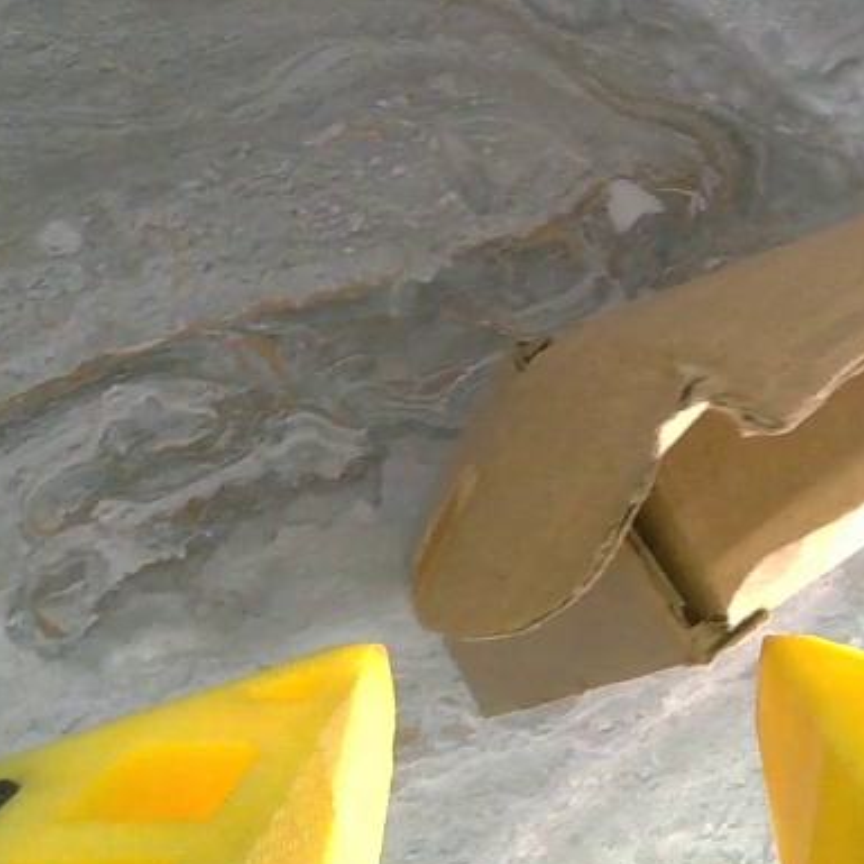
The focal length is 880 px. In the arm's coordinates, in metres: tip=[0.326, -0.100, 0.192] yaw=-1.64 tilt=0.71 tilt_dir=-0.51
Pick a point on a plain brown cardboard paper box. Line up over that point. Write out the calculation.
Plain brown cardboard paper box: pixel (820, 369)
Spot straight below the gripper: (361, 581)
Gap right in the image: about 0.021 m
Gap up in the image: about 0.033 m
Image right, in the arm's axes = (cos(yaw), sin(yaw)) = (cos(-1.64), sin(-1.64)) = (-0.069, -0.998)
Image up, in the arm's axes = (-sin(yaw), cos(yaw)) = (0.998, -0.069)
Move = gap right * image right + gap up * image up = 0.021 * (-0.069, -0.998) + 0.033 * (0.998, -0.069) = (0.031, -0.023) m
Target = tip + move = (0.326, -0.100) + (0.031, -0.023) = (0.357, -0.123) m
Distance to move = sqrt(0.031^2 + (-0.023)^2) = 0.039 m
Lined up to begin with (within 0.02 m)? 0.039 >= 0.02, so no
